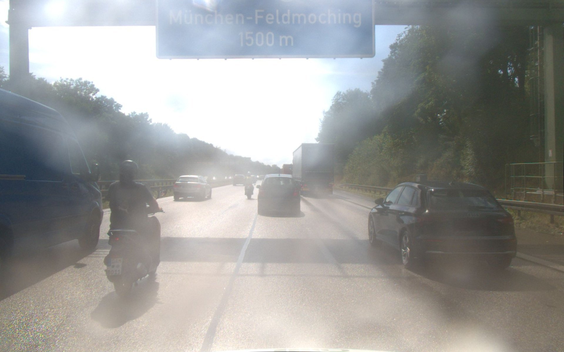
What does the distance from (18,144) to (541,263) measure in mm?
8719

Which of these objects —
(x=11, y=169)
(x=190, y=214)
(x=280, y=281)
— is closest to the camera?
(x=11, y=169)

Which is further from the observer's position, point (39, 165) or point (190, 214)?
point (190, 214)

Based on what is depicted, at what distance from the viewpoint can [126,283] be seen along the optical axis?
17.0 feet

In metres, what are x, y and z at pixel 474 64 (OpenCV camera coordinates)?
(11.18, -6.19, 28.27)

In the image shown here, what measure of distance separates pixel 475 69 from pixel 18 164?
957 inches

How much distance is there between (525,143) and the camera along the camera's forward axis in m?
25.4

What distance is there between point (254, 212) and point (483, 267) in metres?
12.6

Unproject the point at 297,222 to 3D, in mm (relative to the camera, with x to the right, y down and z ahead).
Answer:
(342, 1546, 15605)

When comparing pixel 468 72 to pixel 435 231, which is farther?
pixel 468 72

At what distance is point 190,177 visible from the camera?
2817 centimetres

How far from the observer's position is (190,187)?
27712 millimetres

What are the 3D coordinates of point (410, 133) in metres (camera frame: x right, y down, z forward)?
(12.85, -3.91, 49.02)

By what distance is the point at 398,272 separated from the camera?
7.55m

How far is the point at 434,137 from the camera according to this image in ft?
144

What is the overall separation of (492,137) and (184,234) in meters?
20.8

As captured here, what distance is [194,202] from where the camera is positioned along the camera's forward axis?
26.8 meters

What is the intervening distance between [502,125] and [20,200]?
2644 centimetres

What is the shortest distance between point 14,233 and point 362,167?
52793mm

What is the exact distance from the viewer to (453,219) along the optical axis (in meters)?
7.24

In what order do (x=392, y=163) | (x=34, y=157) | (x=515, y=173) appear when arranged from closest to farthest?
(x=34, y=157)
(x=515, y=173)
(x=392, y=163)

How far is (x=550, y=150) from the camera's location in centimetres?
1829

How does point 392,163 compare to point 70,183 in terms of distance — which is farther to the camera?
point 392,163
